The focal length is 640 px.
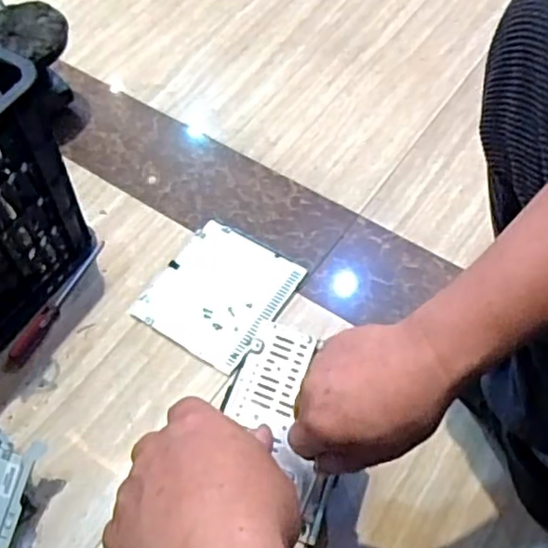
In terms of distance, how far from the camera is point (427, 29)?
3.661ft

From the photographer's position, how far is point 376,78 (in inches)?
41.07

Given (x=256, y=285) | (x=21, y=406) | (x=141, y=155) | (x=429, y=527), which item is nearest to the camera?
(x=429, y=527)

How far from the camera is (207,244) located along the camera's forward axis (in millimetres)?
869

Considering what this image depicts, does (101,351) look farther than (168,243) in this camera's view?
No

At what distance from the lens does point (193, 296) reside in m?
0.818

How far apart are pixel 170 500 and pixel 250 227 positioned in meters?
0.644

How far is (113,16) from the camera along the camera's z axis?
3.739ft

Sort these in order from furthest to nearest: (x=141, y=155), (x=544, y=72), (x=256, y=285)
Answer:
(x=141, y=155) > (x=256, y=285) > (x=544, y=72)

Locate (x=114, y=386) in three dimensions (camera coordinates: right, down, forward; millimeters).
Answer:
(-192, 136, 757)

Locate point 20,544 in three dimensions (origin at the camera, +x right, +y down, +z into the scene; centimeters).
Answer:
(-26.9, 28.8, 65.3)

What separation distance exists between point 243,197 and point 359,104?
0.855ft

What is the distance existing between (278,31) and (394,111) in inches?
10.57

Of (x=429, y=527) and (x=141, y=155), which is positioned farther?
(x=141, y=155)

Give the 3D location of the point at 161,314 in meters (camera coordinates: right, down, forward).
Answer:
(-0.142, 0.052, 0.801)

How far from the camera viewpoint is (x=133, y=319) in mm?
800

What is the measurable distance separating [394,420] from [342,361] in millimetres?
48

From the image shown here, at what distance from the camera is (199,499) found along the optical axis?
246 mm

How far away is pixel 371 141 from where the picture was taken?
0.975 metres

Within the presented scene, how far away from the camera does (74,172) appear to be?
928mm

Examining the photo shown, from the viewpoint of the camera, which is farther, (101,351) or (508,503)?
(101,351)

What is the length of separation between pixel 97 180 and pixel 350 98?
414mm

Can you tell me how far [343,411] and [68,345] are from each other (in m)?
0.500
